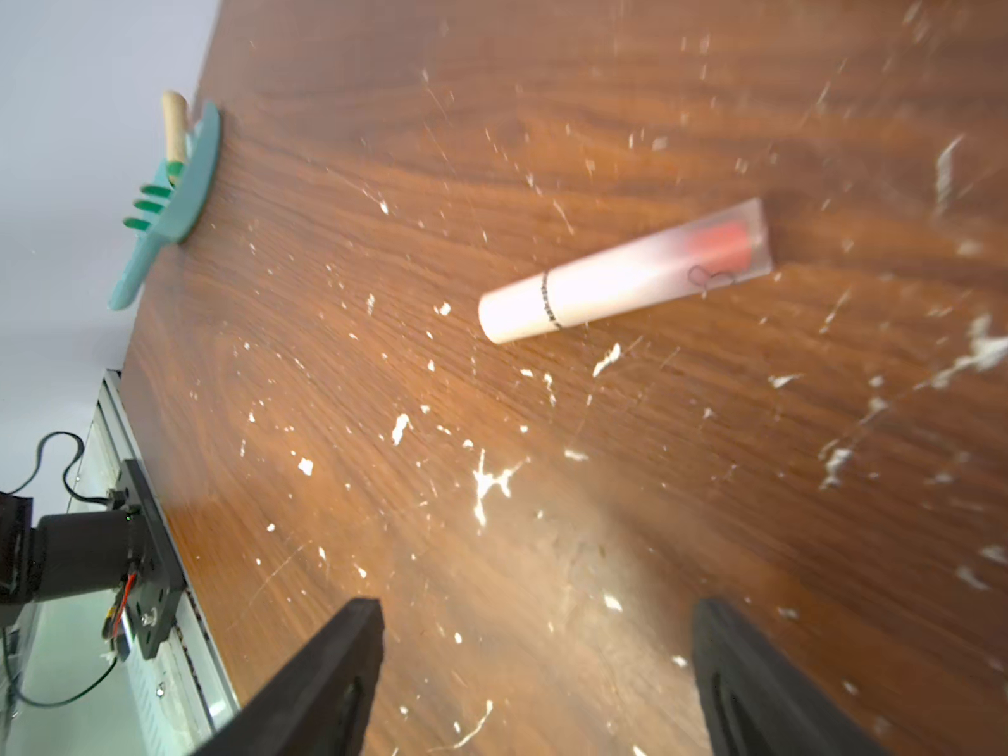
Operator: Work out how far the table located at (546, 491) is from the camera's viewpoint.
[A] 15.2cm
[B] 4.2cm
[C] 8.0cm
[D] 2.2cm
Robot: A
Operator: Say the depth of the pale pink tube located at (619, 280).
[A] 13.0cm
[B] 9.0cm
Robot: A
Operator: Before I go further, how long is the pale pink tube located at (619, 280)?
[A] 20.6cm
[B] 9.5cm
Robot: B
